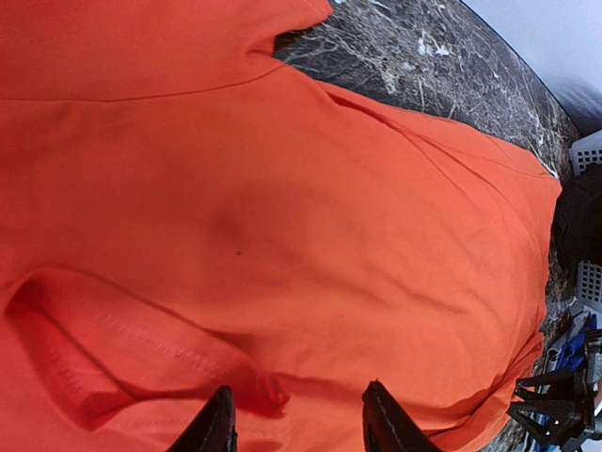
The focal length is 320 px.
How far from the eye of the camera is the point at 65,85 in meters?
0.105

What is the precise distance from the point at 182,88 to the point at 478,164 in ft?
0.743

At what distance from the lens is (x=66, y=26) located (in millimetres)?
102

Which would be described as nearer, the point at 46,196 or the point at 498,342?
the point at 46,196

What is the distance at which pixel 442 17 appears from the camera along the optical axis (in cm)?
22.1

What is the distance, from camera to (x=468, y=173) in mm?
226

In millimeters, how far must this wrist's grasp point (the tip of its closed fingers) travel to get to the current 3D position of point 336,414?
103

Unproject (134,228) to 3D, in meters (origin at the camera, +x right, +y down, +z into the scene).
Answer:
(-0.066, 0.000, 0.123)

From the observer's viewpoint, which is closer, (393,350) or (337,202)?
(337,202)

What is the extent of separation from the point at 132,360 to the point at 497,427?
1.184 feet

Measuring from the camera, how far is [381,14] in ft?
0.616

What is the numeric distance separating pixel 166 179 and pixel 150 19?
79 mm

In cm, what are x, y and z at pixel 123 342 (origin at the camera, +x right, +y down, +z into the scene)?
(-7.2, 4.9, 11.9)

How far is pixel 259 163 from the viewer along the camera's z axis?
14.7 cm

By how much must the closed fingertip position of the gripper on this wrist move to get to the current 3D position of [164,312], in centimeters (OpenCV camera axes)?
(-5.7, -1.8, 3.5)

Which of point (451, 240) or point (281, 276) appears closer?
point (281, 276)

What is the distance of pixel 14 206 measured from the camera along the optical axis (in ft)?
0.323

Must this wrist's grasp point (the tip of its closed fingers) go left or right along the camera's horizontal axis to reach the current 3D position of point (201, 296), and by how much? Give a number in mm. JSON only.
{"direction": "left", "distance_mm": 43}

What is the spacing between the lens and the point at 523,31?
11.16 inches

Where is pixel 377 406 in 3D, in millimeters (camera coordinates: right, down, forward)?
(23, 48, 76)

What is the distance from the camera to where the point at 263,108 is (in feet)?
0.472

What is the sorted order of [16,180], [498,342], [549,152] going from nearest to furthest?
[16,180] → [498,342] → [549,152]

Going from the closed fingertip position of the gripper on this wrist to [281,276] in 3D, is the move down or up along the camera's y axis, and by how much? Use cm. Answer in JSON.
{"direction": "up", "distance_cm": 3.0}

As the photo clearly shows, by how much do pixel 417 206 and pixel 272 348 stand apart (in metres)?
0.126

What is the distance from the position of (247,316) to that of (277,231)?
43mm

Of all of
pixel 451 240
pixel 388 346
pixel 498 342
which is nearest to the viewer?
pixel 388 346

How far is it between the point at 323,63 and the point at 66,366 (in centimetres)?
19.9
